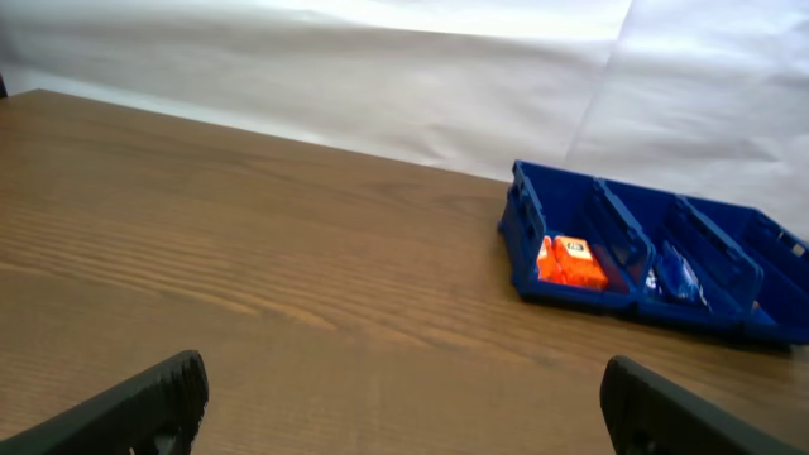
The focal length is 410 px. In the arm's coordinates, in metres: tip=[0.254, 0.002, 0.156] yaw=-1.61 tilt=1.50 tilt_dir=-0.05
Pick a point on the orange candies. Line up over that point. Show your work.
Orange candies: at (571, 258)
Going straight down, the gripper lands: below the image
Error right in the image ≈ 0.180 m
Error up in the image ≈ 0.271 m
Image right, in the arm's axes = (cos(yaw), sin(yaw)) = (cos(-1.61), sin(-1.61)) = (-0.039, -0.999)
Image up, in the arm's axes = (-sin(yaw), cos(yaw)) = (0.999, -0.039)
Move = error right * image right + error up * image up = 0.180 * (-0.039, -0.999) + 0.271 * (0.999, -0.039) = (0.264, -0.190) m
Target = tip + move = (0.254, 0.002) + (0.264, -0.190) = (0.518, -0.188) m
Distance to move = sqrt(0.264^2 + (-0.190)^2) = 0.325 m
Already lined up (within 0.02 m)? 0.325 >= 0.02, so no
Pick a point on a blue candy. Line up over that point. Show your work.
Blue candy: at (669, 273)
Going straight down, the gripper lands: below the image
Error right in the image ≈ 0.279 m
Error up in the image ≈ 0.272 m
Image right, in the arm's axes = (cos(yaw), sin(yaw)) = (cos(-1.61), sin(-1.61)) = (-0.039, -0.999)
Image up, in the arm's axes = (-sin(yaw), cos(yaw)) = (0.999, -0.039)
Move = error right * image right + error up * image up = 0.279 * (-0.039, -0.999) + 0.272 * (0.999, -0.039) = (0.261, -0.289) m
Target = tip + move = (0.254, 0.002) + (0.261, -0.289) = (0.515, -0.287) m
Distance to move = sqrt(0.261^2 + (-0.289)^2) = 0.389 m
Already lined up (within 0.02 m)? 0.389 >= 0.02, so no
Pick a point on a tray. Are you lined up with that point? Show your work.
Tray: at (525, 234)
Going straight down, the gripper lands: below the image
Error right in the image ≈ 0.131 m
Error up in the image ≈ 0.283 m
Image right, in the arm's axes = (cos(yaw), sin(yaw)) = (cos(-1.61), sin(-1.61)) = (-0.039, -0.999)
Image up, in the arm's axes = (-sin(yaw), cos(yaw)) = (0.999, -0.039)
Move = error right * image right + error up * image up = 0.131 * (-0.039, -0.999) + 0.283 * (0.999, -0.039) = (0.278, -0.142) m
Target = tip + move = (0.254, 0.002) + (0.278, -0.142) = (0.532, -0.140) m
Distance to move = sqrt(0.278^2 + (-0.142)^2) = 0.312 m
Lined up (within 0.02 m)? 0.312 >= 0.02, so no
